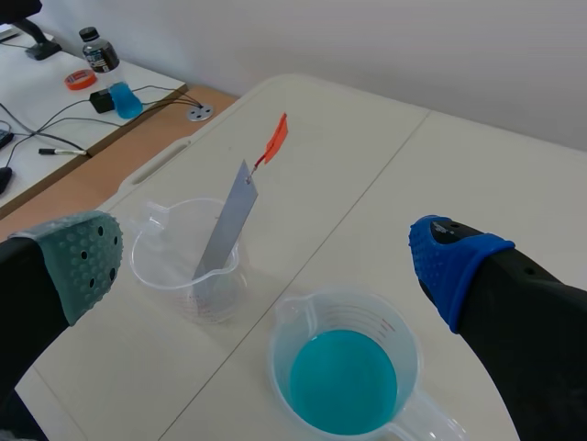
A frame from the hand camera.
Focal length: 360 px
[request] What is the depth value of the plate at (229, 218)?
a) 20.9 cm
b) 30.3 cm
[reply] b) 30.3 cm
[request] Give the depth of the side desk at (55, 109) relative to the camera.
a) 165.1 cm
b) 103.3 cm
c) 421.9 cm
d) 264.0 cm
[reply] b) 103.3 cm
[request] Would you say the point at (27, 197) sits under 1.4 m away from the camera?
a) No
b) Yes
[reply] b) Yes
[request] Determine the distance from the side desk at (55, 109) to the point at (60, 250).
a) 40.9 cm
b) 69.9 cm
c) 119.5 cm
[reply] c) 119.5 cm
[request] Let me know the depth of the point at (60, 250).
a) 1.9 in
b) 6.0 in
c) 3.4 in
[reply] c) 3.4 in
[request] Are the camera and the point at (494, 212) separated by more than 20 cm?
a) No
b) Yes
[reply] b) Yes
